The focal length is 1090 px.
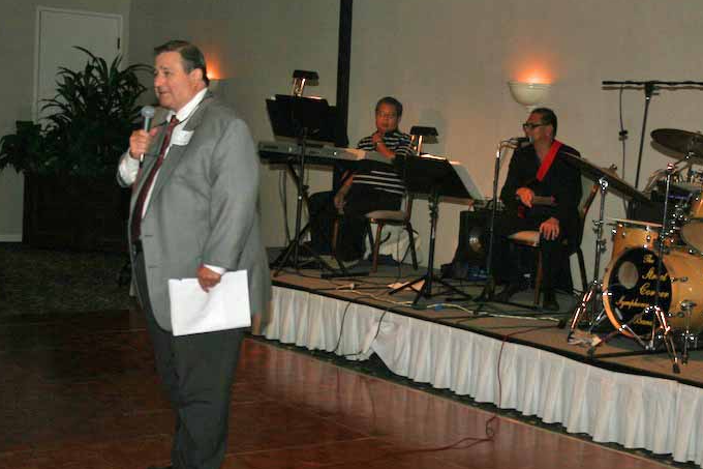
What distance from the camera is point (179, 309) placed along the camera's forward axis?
355cm

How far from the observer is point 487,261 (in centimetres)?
709

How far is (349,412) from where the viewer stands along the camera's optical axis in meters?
5.39

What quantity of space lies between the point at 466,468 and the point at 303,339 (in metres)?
2.67

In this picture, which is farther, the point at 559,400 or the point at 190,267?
the point at 559,400

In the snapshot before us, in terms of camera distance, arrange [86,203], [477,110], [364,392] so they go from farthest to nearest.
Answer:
1. [86,203]
2. [477,110]
3. [364,392]

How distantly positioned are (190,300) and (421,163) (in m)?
2.90

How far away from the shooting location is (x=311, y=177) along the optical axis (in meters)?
10.2

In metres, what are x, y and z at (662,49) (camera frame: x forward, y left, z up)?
(7.29, -2.08, 1.24)

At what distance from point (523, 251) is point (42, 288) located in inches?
154

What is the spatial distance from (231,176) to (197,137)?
0.18 metres

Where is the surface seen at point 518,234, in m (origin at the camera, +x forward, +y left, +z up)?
(6.69, -1.03, 0.00)

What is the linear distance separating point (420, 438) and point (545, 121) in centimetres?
255

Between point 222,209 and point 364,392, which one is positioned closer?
point 222,209

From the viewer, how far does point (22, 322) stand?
729 cm

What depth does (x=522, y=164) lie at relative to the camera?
6.83 metres

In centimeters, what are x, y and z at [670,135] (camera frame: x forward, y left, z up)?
(572, -168, 52)

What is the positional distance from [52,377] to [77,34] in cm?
731

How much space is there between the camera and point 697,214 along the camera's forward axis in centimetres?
548

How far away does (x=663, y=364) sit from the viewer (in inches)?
202

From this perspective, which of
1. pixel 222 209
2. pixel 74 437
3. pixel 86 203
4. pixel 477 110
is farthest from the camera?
pixel 86 203

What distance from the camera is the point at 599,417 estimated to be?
508 centimetres

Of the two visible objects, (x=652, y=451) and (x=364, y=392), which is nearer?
(x=652, y=451)
